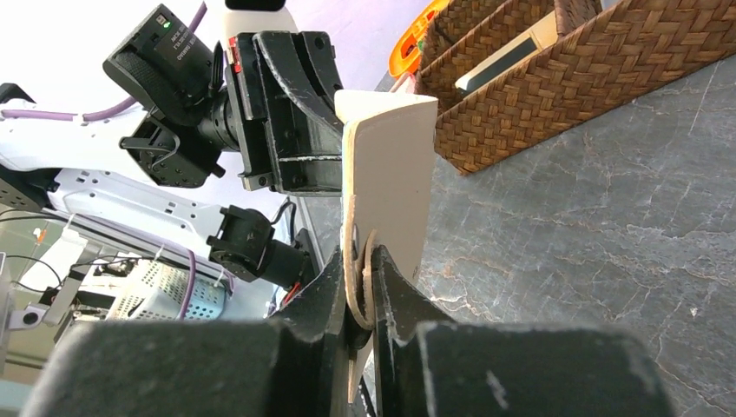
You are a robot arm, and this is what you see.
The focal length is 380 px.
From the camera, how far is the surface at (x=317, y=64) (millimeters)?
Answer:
237 mm
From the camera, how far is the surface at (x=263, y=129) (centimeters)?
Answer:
25.1 cm
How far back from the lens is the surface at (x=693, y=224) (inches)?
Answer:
8.1 in
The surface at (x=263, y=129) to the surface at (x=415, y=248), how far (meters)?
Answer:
0.137 m
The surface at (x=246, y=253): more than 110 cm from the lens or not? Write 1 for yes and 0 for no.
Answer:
0
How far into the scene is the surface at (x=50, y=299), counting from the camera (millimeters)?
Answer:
786 mm
